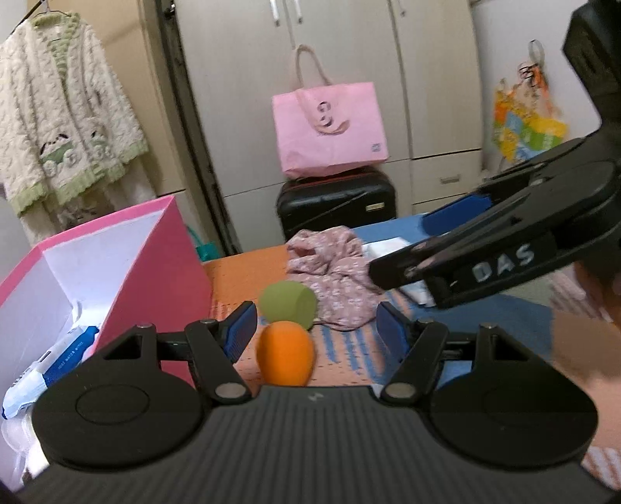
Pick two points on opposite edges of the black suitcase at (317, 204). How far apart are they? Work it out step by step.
Real span ≈ 35.4 cm
Opposite edges: (276, 212), (395, 190)
Apparent span = √((395 - 276)² + (212 - 190)²) = 121 px
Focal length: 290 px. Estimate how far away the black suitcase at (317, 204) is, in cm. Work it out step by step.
Distance = focal length × real span / apparent span = 290 × 35.4 / 121 = 84.8 cm
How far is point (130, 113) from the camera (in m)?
0.795
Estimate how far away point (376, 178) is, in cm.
83.4
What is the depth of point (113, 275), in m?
0.259
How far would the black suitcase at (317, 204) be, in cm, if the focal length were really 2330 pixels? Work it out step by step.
Distance = focal length × real span / apparent span = 2330 × 35.4 / 121 = 681.7 cm
